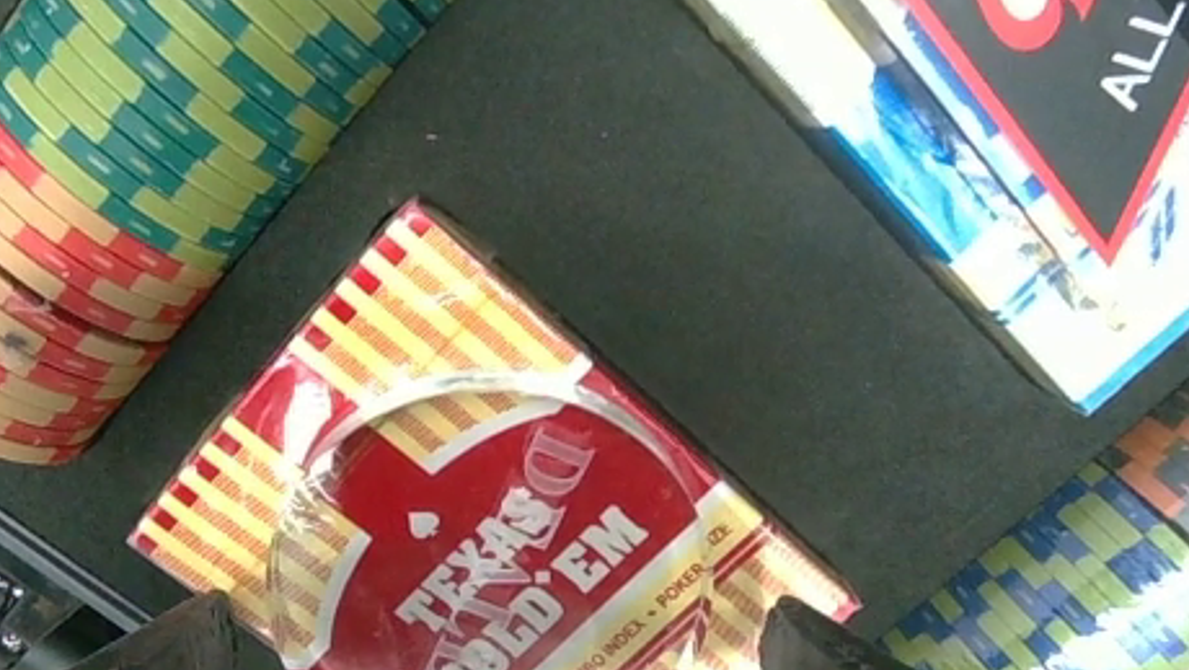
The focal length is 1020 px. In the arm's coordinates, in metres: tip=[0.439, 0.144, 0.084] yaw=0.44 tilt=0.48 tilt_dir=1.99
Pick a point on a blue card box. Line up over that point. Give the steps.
Blue card box: pixel (916, 143)
Going straight down, the gripper lands at: (492, 612)
Error right in the picture ≈ 0.053 m
Error up in the picture ≈ 0.067 m
Picture right, in the arm's axes = (cos(yaw), sin(yaw)) = (cos(0.44), sin(0.44)) = (0.905, 0.426)
Picture up, in the arm's axes = (-sin(yaw), cos(yaw)) = (-0.426, 0.905)
Move = error right × picture right + error up × picture up = 0.053 × (0.905, 0.426) + 0.067 × (-0.426, 0.905) = (0.019, 0.083) m
New position = tip + move = (0.439, 0.144) + (0.019, 0.083) = (0.458, 0.227) m
Length of the move = √(0.019² + 0.083²) = 0.085 m
Lined up to begin with (within 0.02 m)? 0.085 ≥ 0.02, so no
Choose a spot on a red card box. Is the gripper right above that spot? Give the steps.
Red card box: pixel (489, 529)
Going straight down, the gripper lands at: (492, 612)
Error right in the picture ≈ 0.000 m
Error up in the picture ≈ 0.013 m
Picture right, in the arm's axes = (cos(yaw), sin(yaw)) = (cos(0.44), sin(0.44)) = (0.905, 0.426)
Picture up, in the arm's axes = (-sin(yaw), cos(yaw)) = (-0.426, 0.905)
Move = error right × picture right + error up × picture up = 0.000 × (0.905, 0.426) + 0.013 × (-0.426, 0.905) = (-0.006, 0.012) m
New position = tip + move = (0.439, 0.144) + (-0.006, 0.012) = (0.433, 0.156) m
Length of the move = √((-0.006)² + 0.012²) = 0.013 m
Lined up (within 0.02 m)? 0.013 < 0.02, so yes
